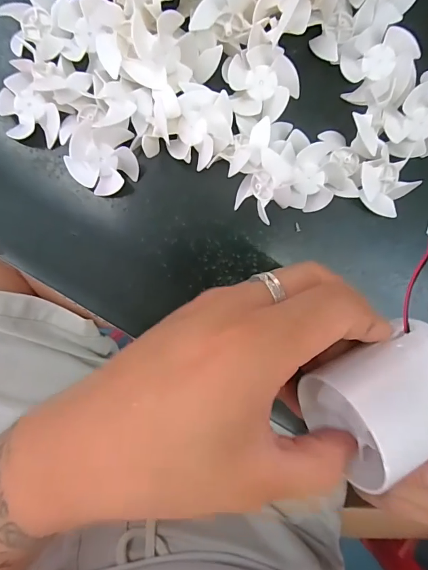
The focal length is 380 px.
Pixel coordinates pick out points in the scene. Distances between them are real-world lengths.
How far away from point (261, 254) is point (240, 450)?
14.3 cm

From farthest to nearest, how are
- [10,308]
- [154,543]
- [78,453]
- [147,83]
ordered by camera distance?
[10,308] > [154,543] > [147,83] > [78,453]

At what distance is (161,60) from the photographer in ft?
0.683

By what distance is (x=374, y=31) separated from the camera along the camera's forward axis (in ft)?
0.715

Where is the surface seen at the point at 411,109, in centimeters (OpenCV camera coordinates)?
(11.3, -10.0, 21.9)

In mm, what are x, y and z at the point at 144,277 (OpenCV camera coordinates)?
(-45, -5, 247)

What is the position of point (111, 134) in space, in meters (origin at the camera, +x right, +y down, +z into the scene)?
(-0.059, -0.086, 0.219)

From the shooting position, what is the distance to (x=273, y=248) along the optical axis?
0.250 m

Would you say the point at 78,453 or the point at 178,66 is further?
the point at 178,66

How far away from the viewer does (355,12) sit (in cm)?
22.6

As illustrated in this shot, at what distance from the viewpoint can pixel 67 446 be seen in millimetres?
135

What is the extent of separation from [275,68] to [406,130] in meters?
0.086

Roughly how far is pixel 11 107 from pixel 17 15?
0.052 metres

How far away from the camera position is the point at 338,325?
13.6 cm

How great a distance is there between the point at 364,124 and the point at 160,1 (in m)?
0.132

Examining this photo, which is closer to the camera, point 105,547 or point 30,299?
point 105,547

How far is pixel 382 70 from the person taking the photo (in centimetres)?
21.8

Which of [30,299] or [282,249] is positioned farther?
[30,299]

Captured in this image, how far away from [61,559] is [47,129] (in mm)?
309

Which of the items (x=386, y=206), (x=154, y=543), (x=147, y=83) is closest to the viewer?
(x=147, y=83)

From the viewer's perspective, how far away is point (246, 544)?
1.060 feet

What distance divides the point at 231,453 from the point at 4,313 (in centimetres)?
27.3

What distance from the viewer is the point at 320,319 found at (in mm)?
133
